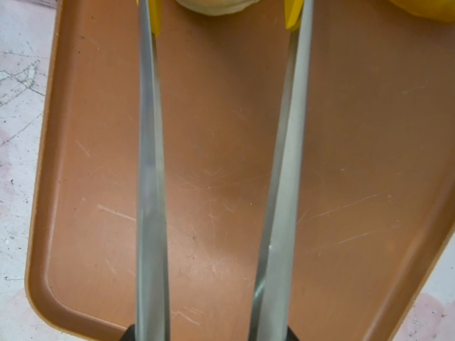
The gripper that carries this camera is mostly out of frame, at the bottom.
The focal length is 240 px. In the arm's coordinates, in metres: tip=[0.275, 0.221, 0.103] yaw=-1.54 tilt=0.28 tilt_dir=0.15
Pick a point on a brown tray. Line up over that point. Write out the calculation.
Brown tray: pixel (419, 87)
Where the gripper would land: (210, 249)
Offset right in the image ≈ 0.127 m
Offset up in the image ≈ 0.102 m
Image right, in the arm's axes = (cos(yaw), sin(yaw)) = (cos(-1.54), sin(-1.54)) = (0.031, -1.000)
Image up, in the arm's axes = (-sin(yaw), cos(yaw)) = (1.000, 0.031)
Move = offset right × image right + offset up × image up = 0.127 × (0.031, -1.000) + 0.102 × (1.000, 0.031) = (0.106, -0.124) m
New position = tip + move = (0.275, 0.221) + (0.106, -0.124) = (0.381, 0.097) m
Distance to move = √(0.106² + (-0.124)²) = 0.163 m
Lined up before moving (within 0.02 m)? 0.163 ≥ 0.02, so no
